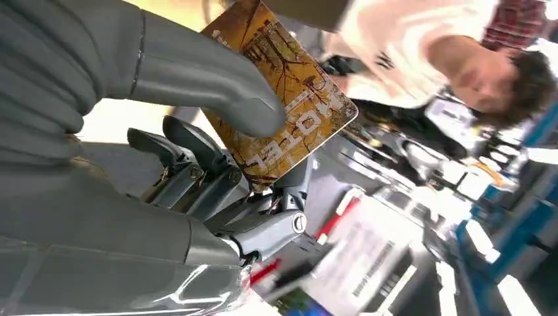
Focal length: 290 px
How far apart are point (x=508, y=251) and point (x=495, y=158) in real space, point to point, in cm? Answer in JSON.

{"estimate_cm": 237.0}

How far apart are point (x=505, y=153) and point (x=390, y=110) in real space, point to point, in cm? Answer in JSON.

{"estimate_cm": 73.0}

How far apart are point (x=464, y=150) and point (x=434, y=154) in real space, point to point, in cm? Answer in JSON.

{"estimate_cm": 17.1}

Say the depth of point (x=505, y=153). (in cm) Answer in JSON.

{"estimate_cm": 170.8}

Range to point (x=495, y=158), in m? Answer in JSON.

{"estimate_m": 1.745}

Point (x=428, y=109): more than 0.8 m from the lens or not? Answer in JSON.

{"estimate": true}

